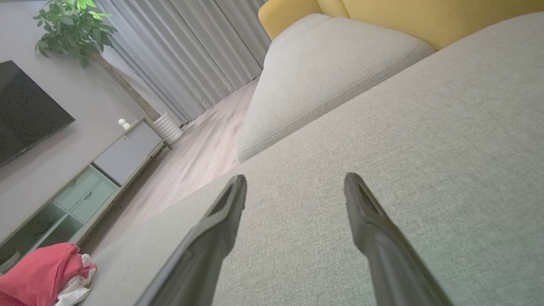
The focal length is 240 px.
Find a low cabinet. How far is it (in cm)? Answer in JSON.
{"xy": [123, 152], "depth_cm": 246.2}
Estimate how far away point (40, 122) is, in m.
2.118
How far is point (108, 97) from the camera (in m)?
3.001
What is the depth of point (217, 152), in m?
1.959
